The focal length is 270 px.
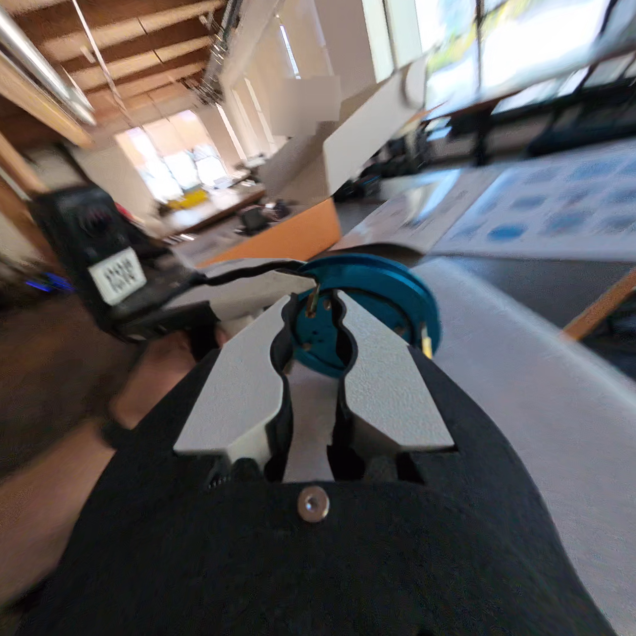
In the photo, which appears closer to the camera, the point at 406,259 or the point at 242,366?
the point at 242,366

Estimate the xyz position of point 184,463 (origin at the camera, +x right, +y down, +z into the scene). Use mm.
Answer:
(-30, 33, 61)

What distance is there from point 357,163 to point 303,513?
0.586 metres

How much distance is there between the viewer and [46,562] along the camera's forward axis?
217 mm

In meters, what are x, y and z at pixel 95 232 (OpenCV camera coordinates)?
(-0.152, -0.058, 0.183)

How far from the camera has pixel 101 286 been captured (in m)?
0.195

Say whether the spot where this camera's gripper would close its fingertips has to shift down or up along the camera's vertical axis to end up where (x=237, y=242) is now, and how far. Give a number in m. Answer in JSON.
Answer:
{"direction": "up", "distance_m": 0.150}

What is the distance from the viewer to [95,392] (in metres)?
1.867

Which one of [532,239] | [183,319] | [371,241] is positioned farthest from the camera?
[371,241]

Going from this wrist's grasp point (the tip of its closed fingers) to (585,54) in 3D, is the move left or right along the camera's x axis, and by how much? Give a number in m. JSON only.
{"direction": "right", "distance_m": 0.970}

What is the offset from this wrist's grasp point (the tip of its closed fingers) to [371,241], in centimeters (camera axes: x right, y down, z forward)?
(9.2, -11.6, 29.7)

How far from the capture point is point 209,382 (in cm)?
8.1

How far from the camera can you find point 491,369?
0.201m

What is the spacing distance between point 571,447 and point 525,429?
2.1 cm

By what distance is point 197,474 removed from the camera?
0.058m

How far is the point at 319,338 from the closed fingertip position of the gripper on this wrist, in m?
0.056

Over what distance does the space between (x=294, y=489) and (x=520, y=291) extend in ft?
0.967

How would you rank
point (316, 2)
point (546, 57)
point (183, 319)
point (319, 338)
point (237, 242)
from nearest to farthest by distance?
1. point (183, 319)
2. point (319, 338)
3. point (237, 242)
4. point (546, 57)
5. point (316, 2)

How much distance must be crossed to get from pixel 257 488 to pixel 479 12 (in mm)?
4323

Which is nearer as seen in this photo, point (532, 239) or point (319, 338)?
point (319, 338)

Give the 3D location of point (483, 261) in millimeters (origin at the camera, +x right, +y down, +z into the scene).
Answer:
(197, -67, 318)

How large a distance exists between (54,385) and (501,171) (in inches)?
124.63

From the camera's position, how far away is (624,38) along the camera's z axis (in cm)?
95.2

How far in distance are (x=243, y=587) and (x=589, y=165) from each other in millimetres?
592

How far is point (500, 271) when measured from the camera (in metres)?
0.293

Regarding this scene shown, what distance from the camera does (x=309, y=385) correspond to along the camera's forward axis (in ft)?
0.823

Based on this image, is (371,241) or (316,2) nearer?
(371,241)
